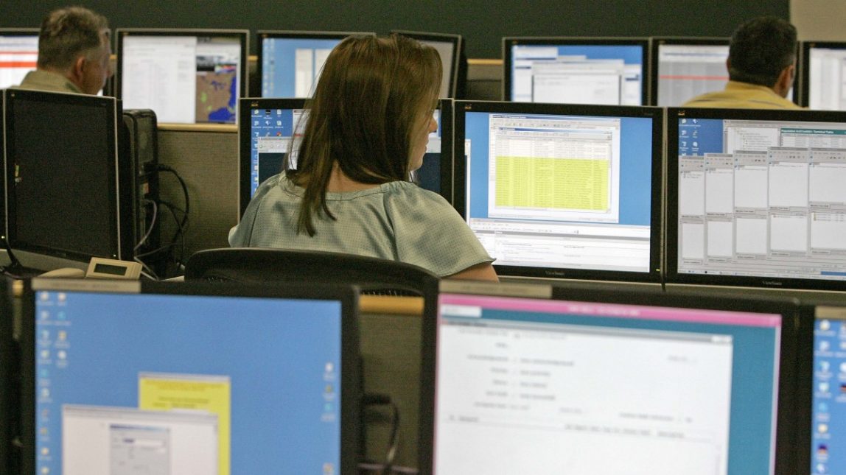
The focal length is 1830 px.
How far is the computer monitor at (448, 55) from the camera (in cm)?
731.6
